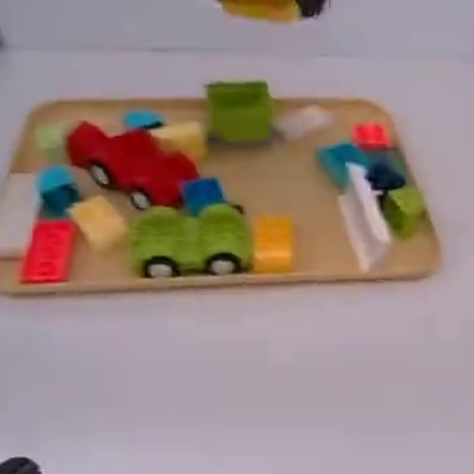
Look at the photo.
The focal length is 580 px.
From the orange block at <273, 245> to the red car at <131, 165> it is 151 mm.
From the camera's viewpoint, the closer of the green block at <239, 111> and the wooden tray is the wooden tray.
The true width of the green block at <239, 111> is 64 mm.
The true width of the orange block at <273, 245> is 33 mm.
